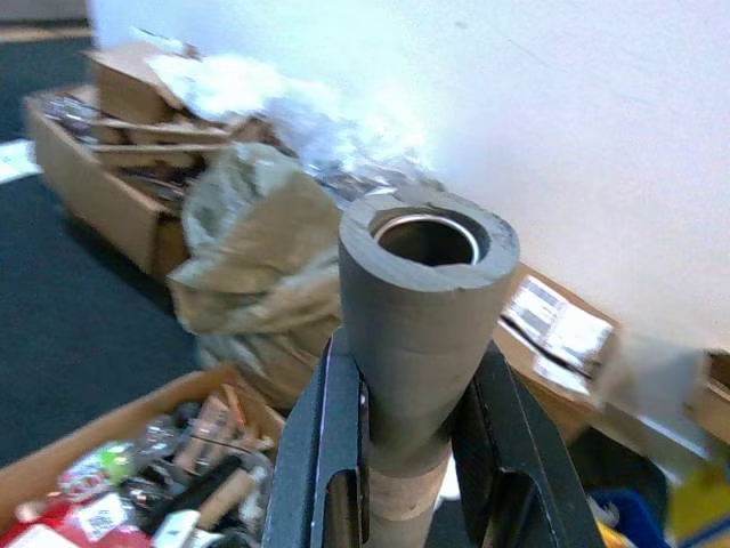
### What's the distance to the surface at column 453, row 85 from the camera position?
100.0 cm

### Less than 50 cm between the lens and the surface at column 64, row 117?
No

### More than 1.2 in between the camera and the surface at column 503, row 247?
Yes

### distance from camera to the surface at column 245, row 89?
109.6 cm

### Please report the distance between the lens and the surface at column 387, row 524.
11.2 cm

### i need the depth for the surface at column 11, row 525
67.4 cm

